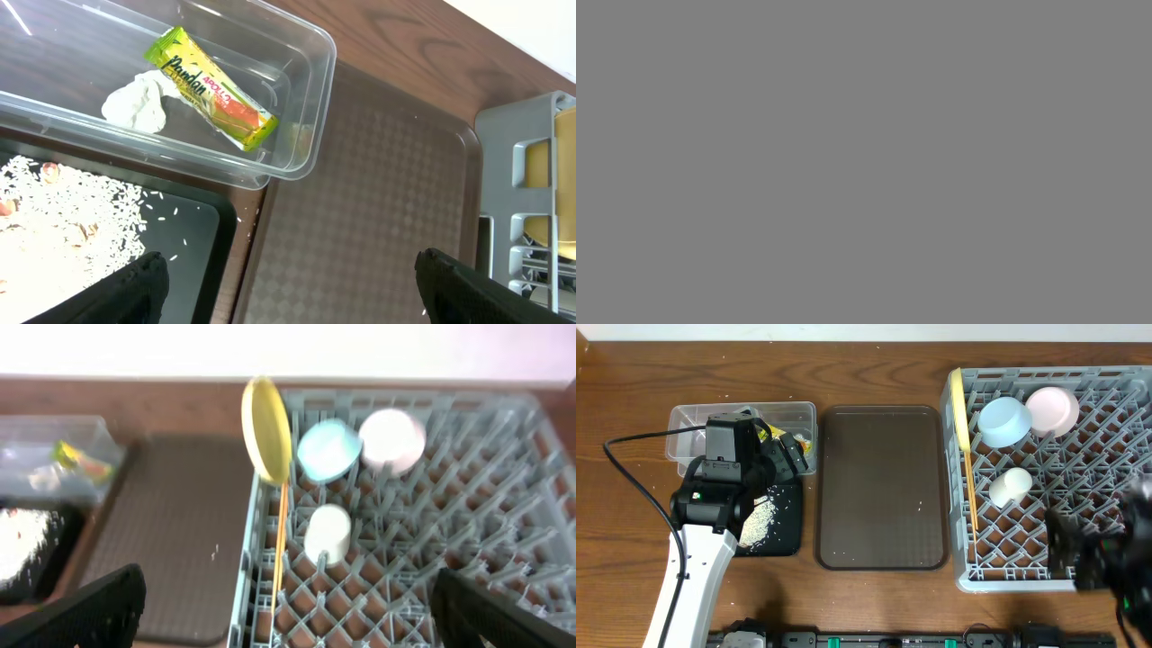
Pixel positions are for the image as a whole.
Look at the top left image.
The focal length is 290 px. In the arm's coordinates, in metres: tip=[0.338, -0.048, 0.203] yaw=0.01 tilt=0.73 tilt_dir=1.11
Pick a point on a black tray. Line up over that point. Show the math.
Black tray: at (195, 243)
Going straight down, the gripper lands at: (207, 231)
Gap right in the picture: about -0.012 m
Gap up in the picture: about -0.011 m
Picture right, in the arm's axes = (cos(yaw), sin(yaw)) = (cos(0.01), sin(0.01)) = (1.000, 0.010)
Picture up, in the arm's axes = (-sin(yaw), cos(yaw)) = (-0.010, 1.000)
Move = gap right * picture right + gap up * picture up = -0.012 * (1.000, 0.010) + (-0.011) * (-0.010, 1.000) = (-0.012, -0.011) m
Target = tip + move = (0.338, -0.048) + (-0.012, -0.011) = (0.326, -0.059) m
Distance to move = sqrt((-0.012)^2 + (-0.011)^2) = 0.016 m
Already lined up (within 0.02 m)? 0.016 < 0.02, so yes
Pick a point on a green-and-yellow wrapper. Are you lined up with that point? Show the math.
Green-and-yellow wrapper: at (211, 88)
Going straight down, the gripper lands at: (207, 231)
Gap right in the picture: about -0.008 m
Gap up in the picture: about 0.139 m
Picture right, in the arm's axes = (cos(yaw), sin(yaw)) = (cos(0.01), sin(0.01)) = (1.000, 0.010)
Picture up, in the arm's axes = (-sin(yaw), cos(yaw)) = (-0.010, 1.000)
Move = gap right * picture right + gap up * picture up = -0.008 * (1.000, 0.010) + 0.139 * (-0.010, 1.000) = (-0.009, 0.139) m
Target = tip + move = (0.338, -0.048) + (-0.009, 0.139) = (0.329, 0.091) m
Distance to move = sqrt((-0.009)^2 + 0.139^2) = 0.139 m
Lined up (within 0.02 m)? 0.139 >= 0.02, so no
